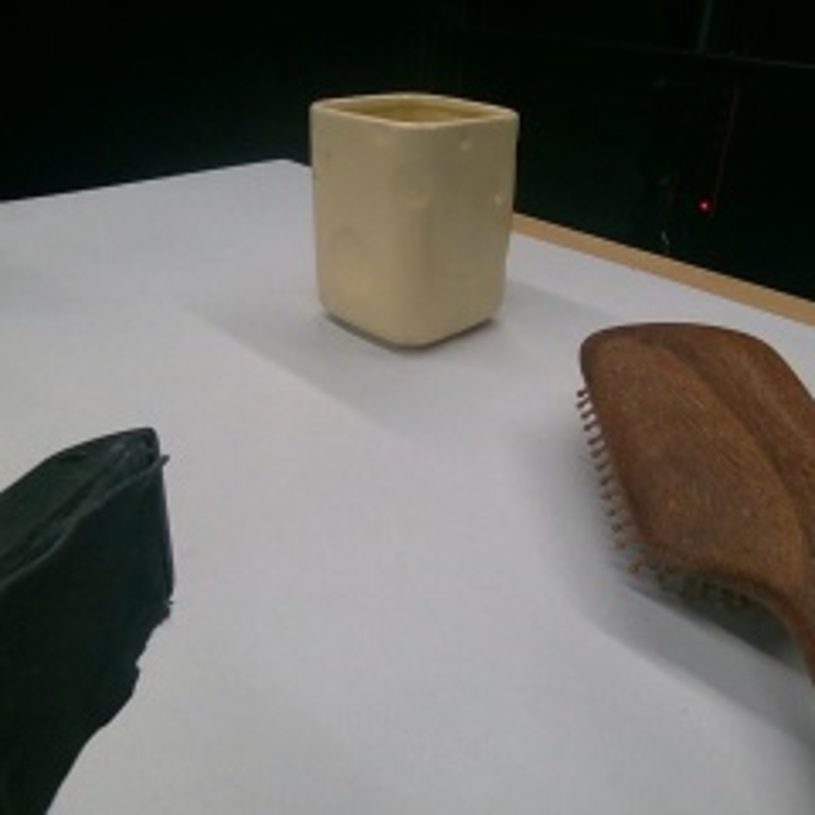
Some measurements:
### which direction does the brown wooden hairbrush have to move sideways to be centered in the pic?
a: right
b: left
b

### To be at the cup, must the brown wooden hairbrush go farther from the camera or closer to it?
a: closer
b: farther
b

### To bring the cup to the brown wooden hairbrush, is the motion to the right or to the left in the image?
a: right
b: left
a

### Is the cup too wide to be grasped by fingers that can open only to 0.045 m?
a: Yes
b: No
a

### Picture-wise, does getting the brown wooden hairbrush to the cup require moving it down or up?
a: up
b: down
a

